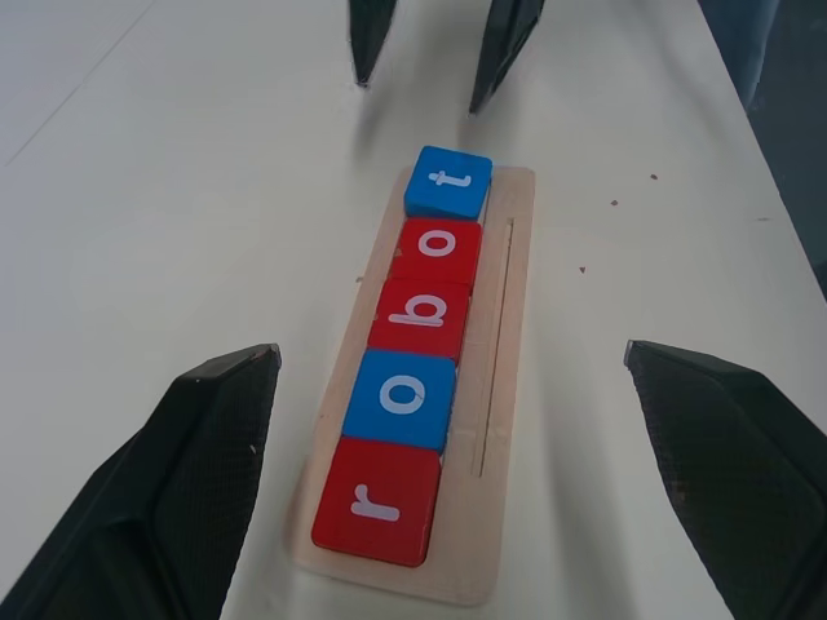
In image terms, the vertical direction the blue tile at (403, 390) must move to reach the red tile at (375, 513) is down.
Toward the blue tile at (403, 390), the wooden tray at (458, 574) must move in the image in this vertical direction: up.
